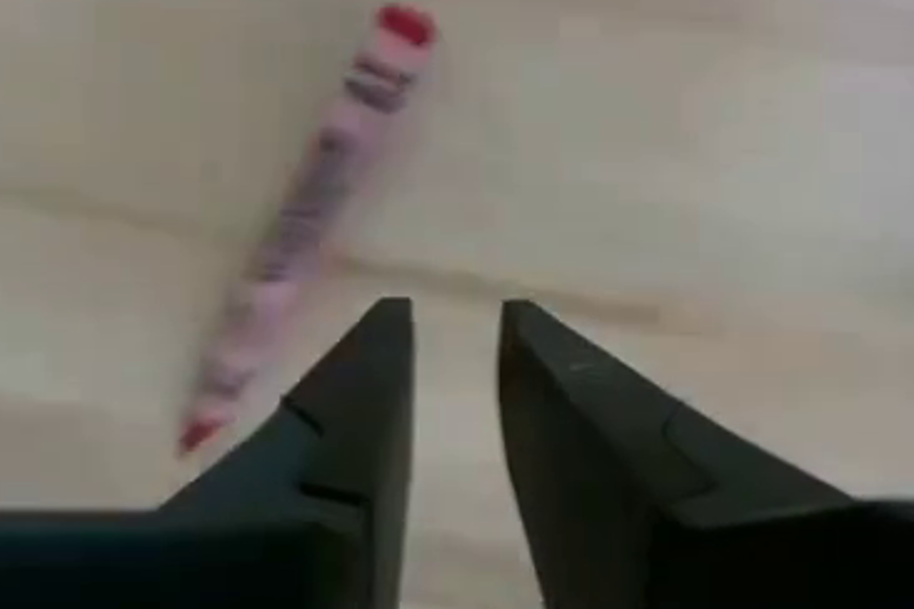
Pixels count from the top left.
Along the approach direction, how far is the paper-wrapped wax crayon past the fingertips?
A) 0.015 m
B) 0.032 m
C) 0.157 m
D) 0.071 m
B) 0.032 m
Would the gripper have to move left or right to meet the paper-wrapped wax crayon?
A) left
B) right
A) left
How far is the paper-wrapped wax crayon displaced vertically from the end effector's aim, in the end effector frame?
up: 0.004 m
